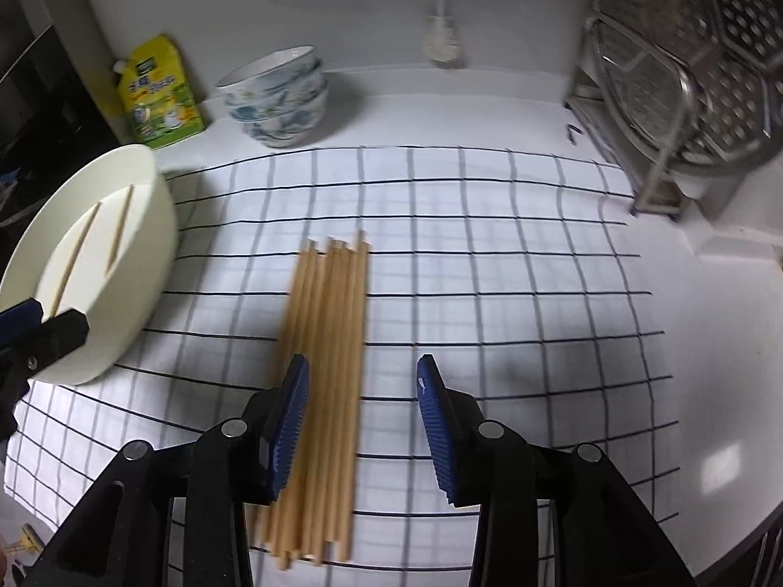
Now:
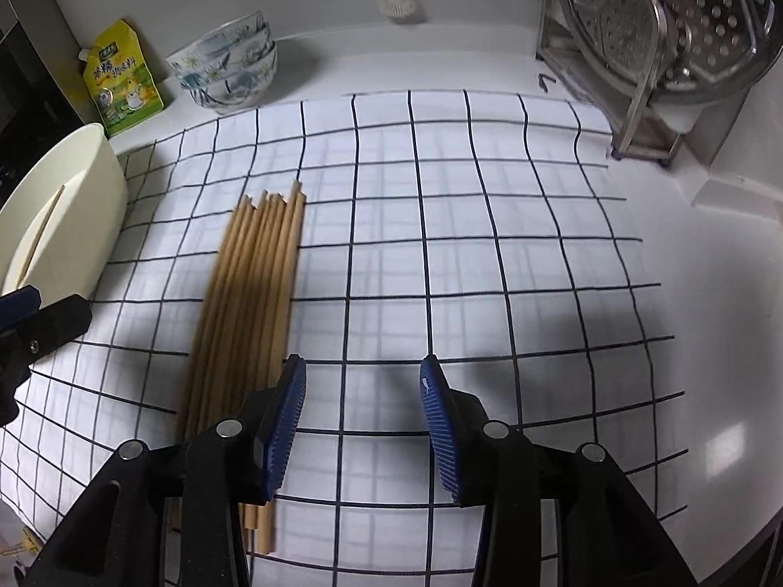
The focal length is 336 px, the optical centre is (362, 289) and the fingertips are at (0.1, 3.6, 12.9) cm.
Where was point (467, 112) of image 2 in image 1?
[510, 172]
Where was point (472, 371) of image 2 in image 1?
[514, 407]
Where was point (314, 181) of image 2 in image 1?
[375, 230]
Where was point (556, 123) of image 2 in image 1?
[587, 187]
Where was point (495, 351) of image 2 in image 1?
[533, 390]
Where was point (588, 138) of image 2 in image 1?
[612, 199]
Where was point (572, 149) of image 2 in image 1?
[598, 209]
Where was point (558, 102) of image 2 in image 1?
[587, 164]
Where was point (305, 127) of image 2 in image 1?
[363, 174]
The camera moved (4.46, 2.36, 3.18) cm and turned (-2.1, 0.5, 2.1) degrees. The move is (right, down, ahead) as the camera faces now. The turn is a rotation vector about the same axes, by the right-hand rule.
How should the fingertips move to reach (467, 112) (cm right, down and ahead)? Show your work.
Same point in image 1: (510, 172)
Lens distortion: too large to triangulate
Estimated depth ~ 23.4 cm
Right of the camera ~ 8.4 cm
Down from the camera ~ -14.3 cm
Offset = (right, down, depth) - fingertips = (8.4, -14.3, 23.4) - (0.1, 3.6, 12.9) = (8.3, -17.9, 10.5) cm
Is that point where the fingertips would close? no
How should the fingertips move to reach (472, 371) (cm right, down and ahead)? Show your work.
Same point in image 1: (514, 407)
Lens distortion: too large to triangulate
Estimated depth ~ 17.0 cm
Right of the camera ~ 5.9 cm
Down from the camera ~ 4.5 cm
Offset = (right, down, depth) - fingertips = (5.9, 4.5, 17.0) - (0.1, 3.6, 12.9) = (5.8, 0.9, 4.1) cm
Is that point where the fingertips would close? no
